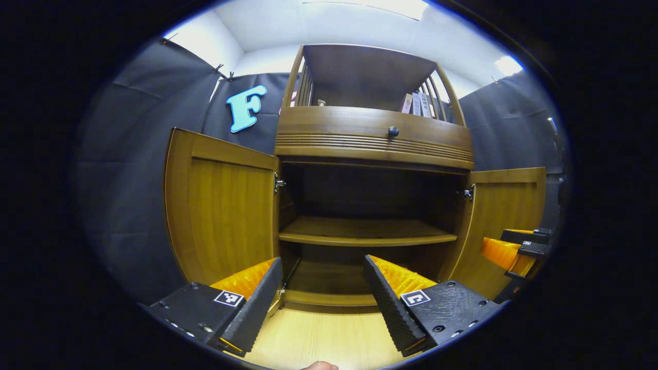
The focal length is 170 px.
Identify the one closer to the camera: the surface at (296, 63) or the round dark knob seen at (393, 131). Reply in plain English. From the camera's viewpoint, the closer of the surface at (296, 63) and the round dark knob seen at (393, 131) is the round dark knob seen at (393, 131).
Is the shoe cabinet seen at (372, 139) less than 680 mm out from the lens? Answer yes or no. yes
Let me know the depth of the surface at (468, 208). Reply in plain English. From the lens, the surface at (468, 208) is about 315 mm away.
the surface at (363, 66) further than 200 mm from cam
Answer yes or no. yes
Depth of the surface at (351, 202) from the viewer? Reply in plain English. From the viewpoint of this photo, the surface at (351, 202) is 675 mm away.
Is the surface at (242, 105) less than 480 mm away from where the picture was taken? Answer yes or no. no
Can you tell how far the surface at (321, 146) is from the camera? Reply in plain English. Relative to the camera, the surface at (321, 146) sits at a depth of 346 mm.
